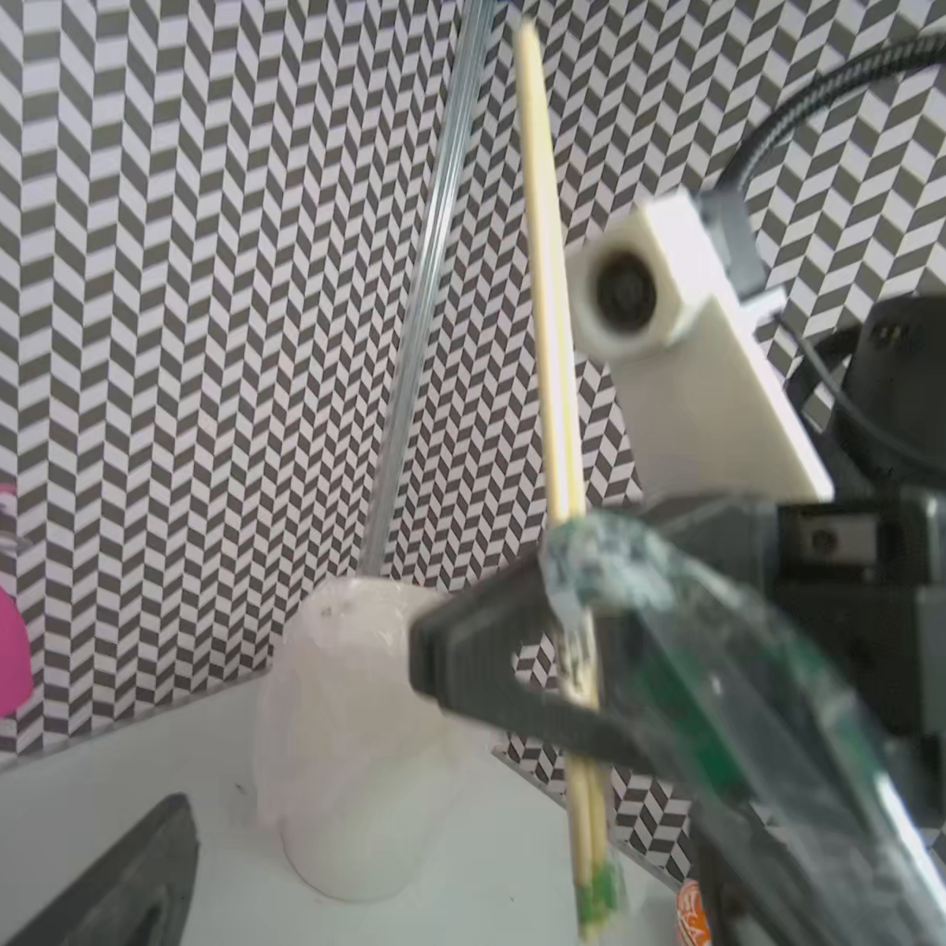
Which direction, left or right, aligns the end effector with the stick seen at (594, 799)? Looks like right.
